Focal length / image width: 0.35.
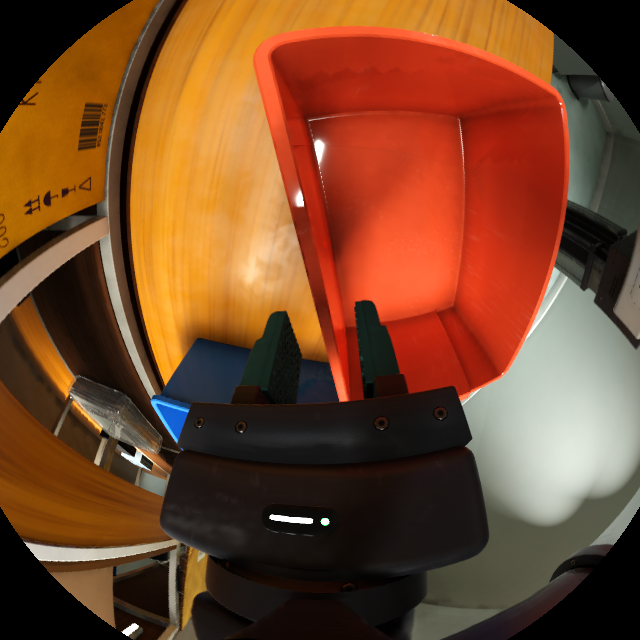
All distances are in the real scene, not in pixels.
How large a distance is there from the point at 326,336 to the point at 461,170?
246 mm

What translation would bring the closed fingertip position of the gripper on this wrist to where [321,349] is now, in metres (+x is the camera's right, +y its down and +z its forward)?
(-0.001, 0.040, 0.216)

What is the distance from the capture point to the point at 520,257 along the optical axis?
0.490 feet

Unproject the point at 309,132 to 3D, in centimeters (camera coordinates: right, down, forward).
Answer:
(-1.0, -18.2, 16.3)

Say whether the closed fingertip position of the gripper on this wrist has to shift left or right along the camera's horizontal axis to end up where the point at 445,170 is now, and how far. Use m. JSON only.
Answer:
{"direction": "right", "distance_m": 0.138}

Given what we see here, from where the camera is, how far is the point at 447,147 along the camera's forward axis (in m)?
0.166

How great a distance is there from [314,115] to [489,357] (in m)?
0.341

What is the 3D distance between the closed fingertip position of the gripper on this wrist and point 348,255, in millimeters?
148

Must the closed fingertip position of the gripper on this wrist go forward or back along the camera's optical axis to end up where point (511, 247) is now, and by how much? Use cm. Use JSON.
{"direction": "forward", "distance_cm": 2.7}

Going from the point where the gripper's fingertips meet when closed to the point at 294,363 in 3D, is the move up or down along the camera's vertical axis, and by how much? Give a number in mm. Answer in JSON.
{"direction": "down", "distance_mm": 18}

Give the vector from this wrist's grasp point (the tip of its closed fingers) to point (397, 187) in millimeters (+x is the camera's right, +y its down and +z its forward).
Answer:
(80, -149, 69)

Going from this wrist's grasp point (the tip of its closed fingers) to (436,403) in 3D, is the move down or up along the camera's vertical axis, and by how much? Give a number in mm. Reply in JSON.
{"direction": "down", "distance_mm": 18}

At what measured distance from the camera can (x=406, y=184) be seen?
0.198 metres

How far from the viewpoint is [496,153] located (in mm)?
124

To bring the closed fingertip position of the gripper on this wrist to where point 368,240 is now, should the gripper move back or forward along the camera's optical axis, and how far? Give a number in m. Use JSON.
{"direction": "forward", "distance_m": 0.108}

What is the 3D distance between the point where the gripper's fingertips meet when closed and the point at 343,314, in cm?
17.4

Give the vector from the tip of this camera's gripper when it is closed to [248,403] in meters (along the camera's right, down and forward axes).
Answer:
(-0.030, 0.024, -0.055)

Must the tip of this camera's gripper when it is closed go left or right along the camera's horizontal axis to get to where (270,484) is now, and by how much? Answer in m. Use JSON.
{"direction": "left", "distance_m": 0.016}

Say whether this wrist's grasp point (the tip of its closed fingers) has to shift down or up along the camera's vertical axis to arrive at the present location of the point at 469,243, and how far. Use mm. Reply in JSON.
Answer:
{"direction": "up", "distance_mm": 103}

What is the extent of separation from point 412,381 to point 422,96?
0.975ft
